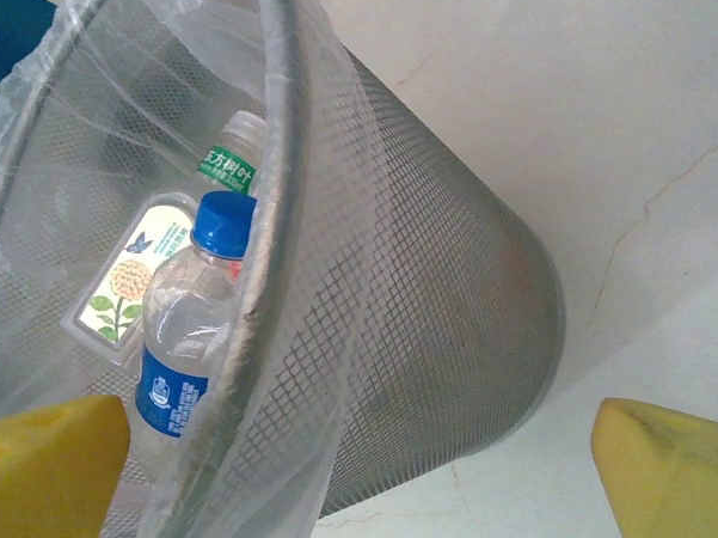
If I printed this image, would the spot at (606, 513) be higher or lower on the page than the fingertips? The spot at (606, 513) is lower in the image.
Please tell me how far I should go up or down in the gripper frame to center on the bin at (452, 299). Move 24 millimetres down.
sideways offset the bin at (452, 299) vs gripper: It comes to 35 millimetres to the right.
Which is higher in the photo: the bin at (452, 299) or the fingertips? In the photo, the bin at (452, 299) appears higher than the fingertips.
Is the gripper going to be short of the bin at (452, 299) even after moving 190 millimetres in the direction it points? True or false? False
